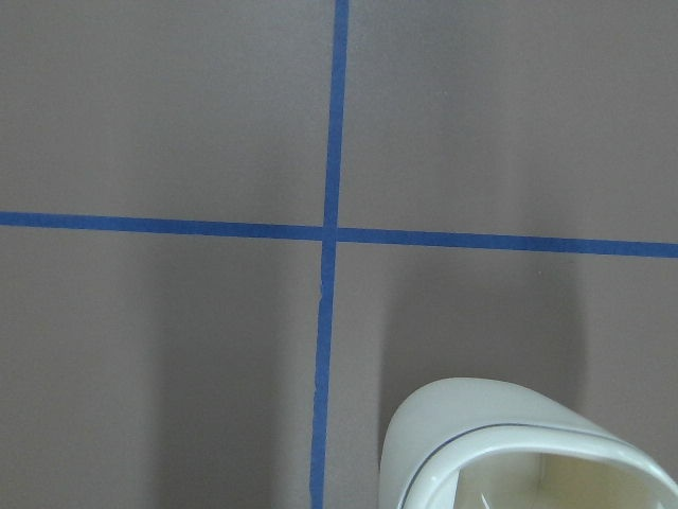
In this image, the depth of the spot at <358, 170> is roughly 350 millimeters.
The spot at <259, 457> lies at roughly 347 millimeters from the camera.
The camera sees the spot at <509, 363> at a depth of 346 millimeters.
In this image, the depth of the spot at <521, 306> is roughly 347 millimeters.
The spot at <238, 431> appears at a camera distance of 347 millimeters.
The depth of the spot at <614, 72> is 350 millimeters.
